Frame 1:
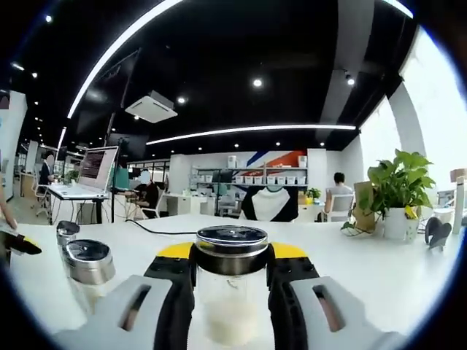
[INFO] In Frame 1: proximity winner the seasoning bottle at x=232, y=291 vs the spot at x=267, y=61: the seasoning bottle at x=232, y=291
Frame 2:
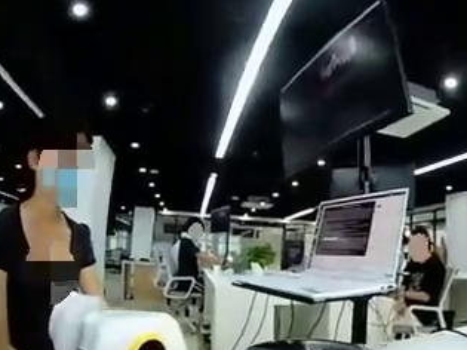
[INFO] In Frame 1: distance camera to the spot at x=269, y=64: 2.0m
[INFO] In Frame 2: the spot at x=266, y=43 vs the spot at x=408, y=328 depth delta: 0.5m
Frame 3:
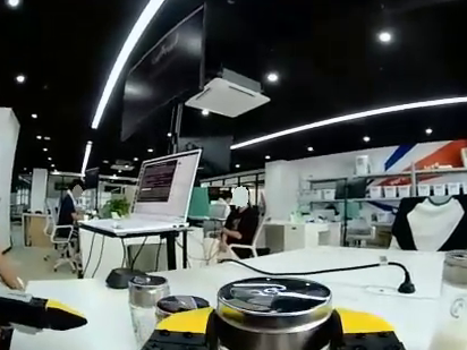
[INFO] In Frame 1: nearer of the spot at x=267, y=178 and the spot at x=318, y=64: the spot at x=318, y=64
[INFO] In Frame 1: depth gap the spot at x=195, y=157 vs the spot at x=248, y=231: 5.6m
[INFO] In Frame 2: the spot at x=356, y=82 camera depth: 0.7m
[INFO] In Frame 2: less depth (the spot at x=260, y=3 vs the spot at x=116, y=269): the spot at x=260, y=3
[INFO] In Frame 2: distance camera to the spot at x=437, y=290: 1.9m
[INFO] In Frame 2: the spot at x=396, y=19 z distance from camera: 2.4m
